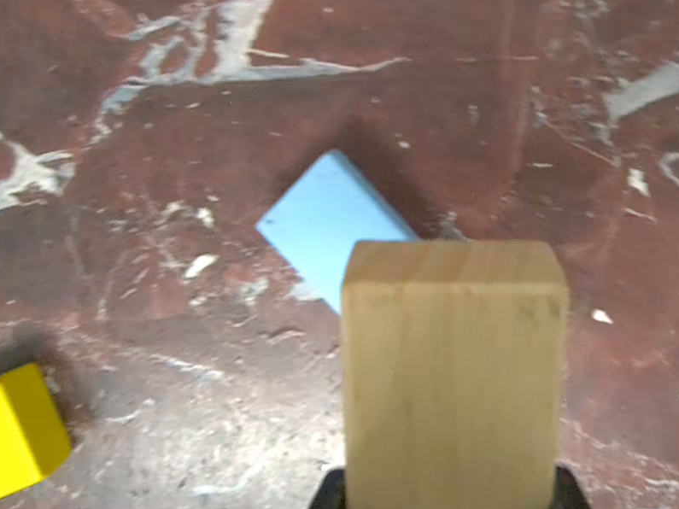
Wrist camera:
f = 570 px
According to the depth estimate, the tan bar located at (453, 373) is 78 millimetres from the camera.
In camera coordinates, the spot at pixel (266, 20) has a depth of 168 millimetres.
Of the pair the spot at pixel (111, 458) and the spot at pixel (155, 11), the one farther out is the spot at pixel (111, 458).
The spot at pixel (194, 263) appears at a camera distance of 188 millimetres.
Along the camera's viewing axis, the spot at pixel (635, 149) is 157 millimetres out.
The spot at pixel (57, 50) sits 181 millimetres from the camera.
